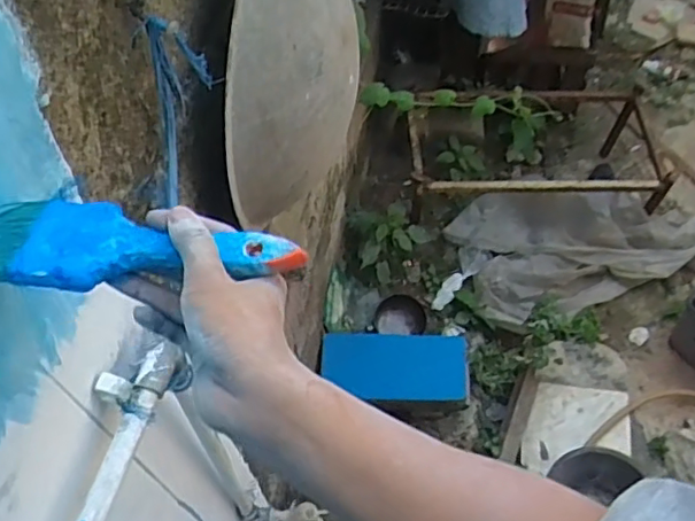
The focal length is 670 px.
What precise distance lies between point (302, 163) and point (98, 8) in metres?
0.35

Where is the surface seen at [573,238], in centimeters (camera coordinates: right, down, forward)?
(78.5, -7.8, 231.0)

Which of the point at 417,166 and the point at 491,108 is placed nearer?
the point at 491,108

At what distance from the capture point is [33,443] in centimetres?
51.6

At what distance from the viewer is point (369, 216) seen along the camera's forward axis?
6.808 feet

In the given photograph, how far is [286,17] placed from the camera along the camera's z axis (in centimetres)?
75.0

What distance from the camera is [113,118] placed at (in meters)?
0.61

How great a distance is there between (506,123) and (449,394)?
107.5cm

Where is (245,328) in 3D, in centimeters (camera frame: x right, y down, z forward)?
(-5.3, 3.6, 35.1)

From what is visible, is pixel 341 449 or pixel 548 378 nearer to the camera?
pixel 341 449

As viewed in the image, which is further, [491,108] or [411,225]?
[411,225]

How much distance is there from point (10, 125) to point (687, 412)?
6.431ft

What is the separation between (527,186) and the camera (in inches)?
80.44

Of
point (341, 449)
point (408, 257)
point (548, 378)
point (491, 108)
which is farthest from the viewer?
point (408, 257)

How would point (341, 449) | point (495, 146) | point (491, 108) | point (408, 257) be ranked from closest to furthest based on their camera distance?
1. point (341, 449)
2. point (491, 108)
3. point (408, 257)
4. point (495, 146)

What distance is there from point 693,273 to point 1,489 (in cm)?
218.0

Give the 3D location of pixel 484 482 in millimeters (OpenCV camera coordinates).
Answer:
(72, 118, 354)

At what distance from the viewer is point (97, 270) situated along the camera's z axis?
399mm

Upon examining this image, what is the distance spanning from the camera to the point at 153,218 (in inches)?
16.19

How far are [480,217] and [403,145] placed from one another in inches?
15.84

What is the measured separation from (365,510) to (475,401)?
168.1 centimetres

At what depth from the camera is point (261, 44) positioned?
736 mm

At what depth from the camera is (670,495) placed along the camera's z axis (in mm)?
333
